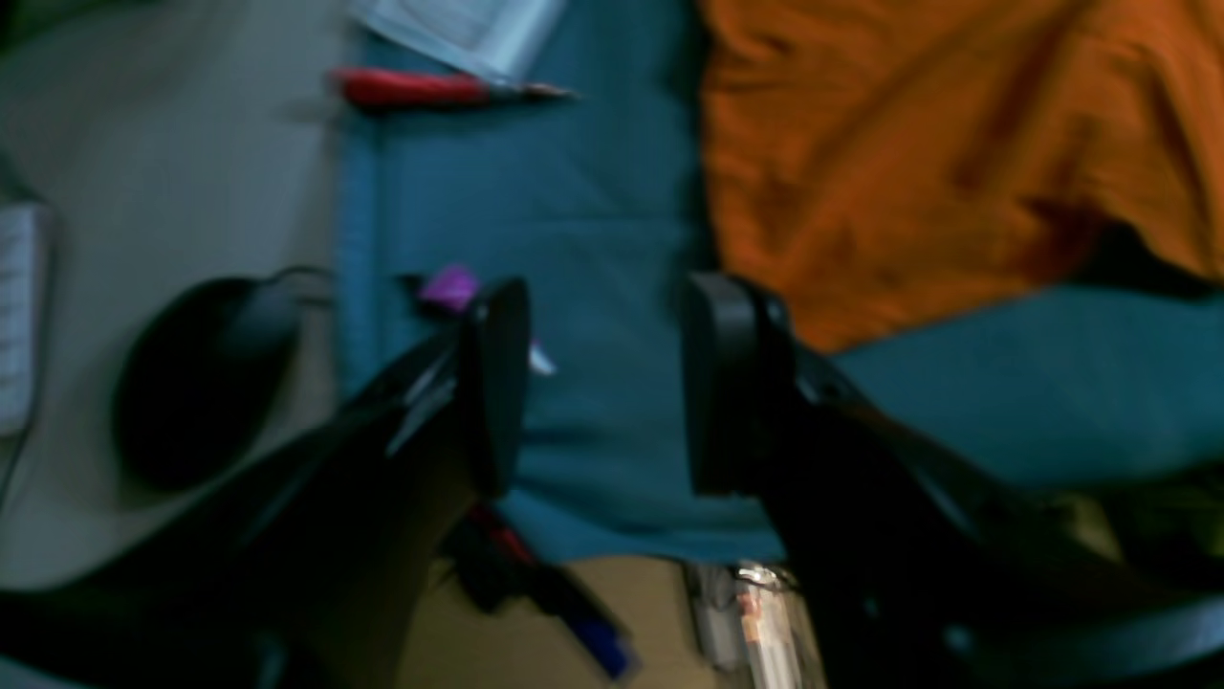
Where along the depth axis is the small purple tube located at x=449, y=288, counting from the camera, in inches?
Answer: 11.0
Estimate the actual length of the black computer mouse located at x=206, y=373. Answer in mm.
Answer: 112
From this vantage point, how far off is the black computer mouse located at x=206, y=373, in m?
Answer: 0.255
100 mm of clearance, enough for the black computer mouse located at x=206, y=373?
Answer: Yes
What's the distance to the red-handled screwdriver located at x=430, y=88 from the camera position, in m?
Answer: 0.300
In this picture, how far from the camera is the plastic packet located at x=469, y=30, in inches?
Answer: 12.5
